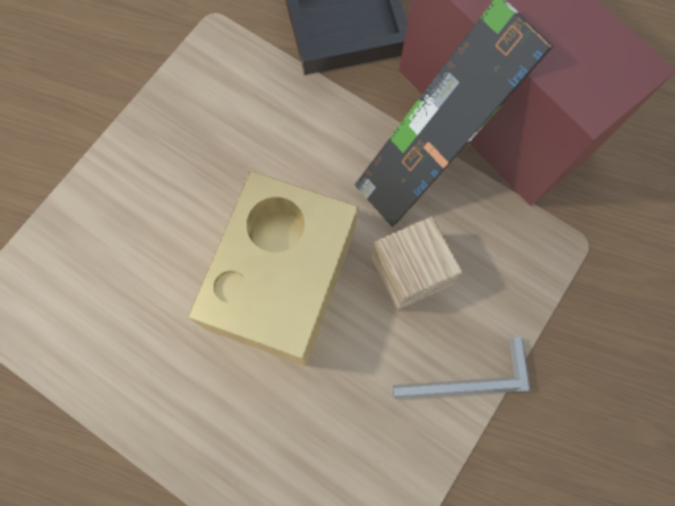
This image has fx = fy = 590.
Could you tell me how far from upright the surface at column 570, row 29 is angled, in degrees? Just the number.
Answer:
90
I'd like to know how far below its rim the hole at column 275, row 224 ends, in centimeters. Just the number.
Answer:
2.8
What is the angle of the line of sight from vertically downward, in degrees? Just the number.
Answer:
16
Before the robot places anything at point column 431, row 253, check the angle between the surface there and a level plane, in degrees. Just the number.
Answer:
0
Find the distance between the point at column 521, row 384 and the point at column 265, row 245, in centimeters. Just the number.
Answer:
18.4
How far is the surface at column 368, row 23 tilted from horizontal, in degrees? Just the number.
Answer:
0
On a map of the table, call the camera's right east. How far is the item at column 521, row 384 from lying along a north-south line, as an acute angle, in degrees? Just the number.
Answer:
84
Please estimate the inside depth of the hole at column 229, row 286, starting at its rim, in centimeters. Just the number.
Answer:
0.6
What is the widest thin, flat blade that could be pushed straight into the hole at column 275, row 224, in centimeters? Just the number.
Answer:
3.5
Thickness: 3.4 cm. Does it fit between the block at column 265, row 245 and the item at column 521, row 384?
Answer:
yes
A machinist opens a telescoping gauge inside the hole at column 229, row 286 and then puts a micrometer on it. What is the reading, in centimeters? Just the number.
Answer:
1.9
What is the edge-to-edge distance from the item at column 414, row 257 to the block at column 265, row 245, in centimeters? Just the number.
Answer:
1.6
